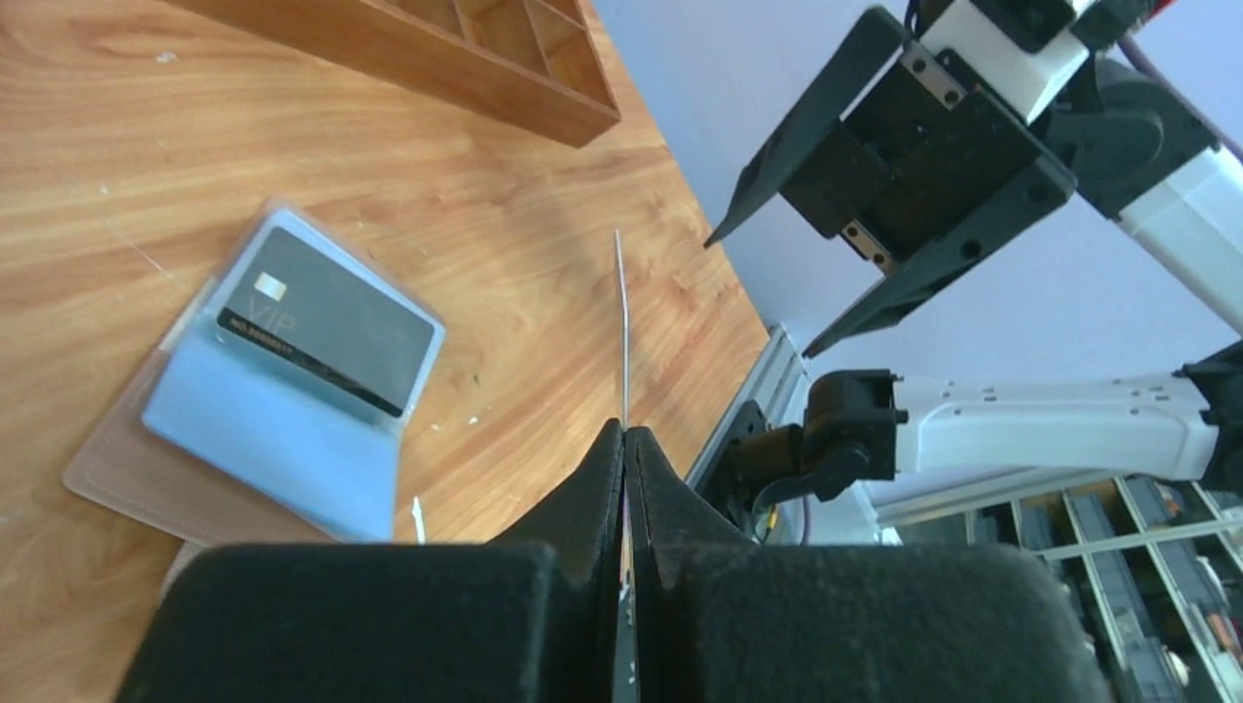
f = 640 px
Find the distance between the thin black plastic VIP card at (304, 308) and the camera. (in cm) 27.0
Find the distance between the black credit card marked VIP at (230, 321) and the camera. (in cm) 24.6
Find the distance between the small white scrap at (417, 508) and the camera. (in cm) 29.9
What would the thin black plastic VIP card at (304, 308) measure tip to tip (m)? 0.083
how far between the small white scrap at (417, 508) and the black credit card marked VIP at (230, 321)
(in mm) 115
